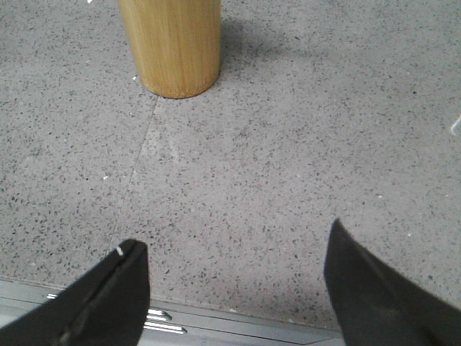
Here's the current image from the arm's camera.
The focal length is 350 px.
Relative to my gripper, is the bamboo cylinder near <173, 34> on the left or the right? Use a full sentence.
From the hand's current position, the bamboo cylinder near <173, 34> is to the left.

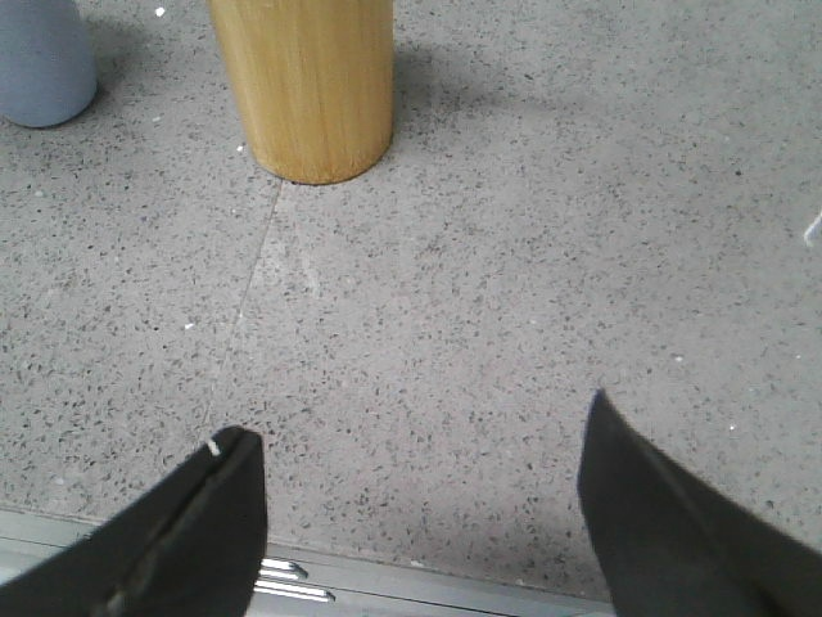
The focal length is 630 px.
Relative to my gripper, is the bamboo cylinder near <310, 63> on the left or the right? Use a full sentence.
From the hand's current position, the bamboo cylinder near <310, 63> is to the left.

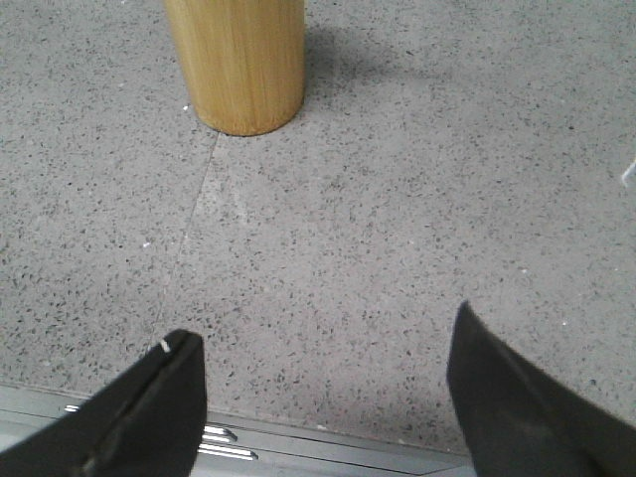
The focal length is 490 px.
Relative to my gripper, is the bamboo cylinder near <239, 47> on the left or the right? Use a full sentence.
From the hand's current position, the bamboo cylinder near <239, 47> is to the left.

